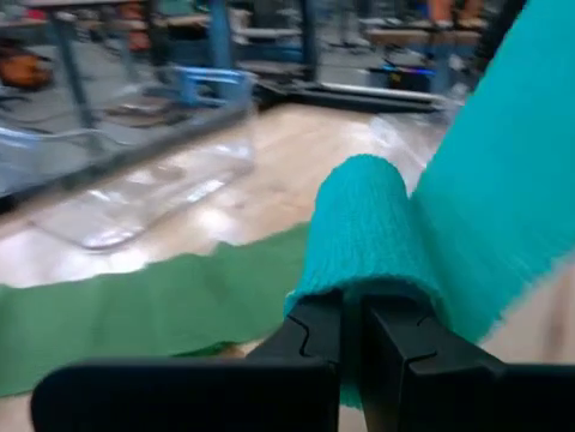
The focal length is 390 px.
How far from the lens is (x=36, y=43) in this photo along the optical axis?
452.2 centimetres

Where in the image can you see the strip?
(567, 143)

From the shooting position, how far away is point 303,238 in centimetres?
34.9

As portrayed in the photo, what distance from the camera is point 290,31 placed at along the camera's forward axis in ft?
6.075

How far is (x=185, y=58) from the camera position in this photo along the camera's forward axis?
2433mm

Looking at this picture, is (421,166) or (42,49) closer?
(421,166)

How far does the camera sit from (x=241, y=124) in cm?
47.4

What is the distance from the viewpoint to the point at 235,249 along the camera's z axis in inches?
13.29

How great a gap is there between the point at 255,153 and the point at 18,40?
518.6cm

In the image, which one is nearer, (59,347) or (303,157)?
(59,347)

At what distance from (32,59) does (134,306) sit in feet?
17.430

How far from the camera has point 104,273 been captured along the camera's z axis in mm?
325

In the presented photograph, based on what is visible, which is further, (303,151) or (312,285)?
(303,151)

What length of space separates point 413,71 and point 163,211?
7.006ft

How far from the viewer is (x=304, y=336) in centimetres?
6.6

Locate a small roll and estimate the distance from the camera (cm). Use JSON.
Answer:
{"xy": [361, 228], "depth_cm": 10.1}

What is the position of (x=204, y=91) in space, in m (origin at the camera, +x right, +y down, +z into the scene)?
(-0.109, -0.163, 0.516)

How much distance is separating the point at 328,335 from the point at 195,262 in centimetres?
26.3

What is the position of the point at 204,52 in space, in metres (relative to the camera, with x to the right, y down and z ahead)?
(-0.485, -0.956, 2.294)
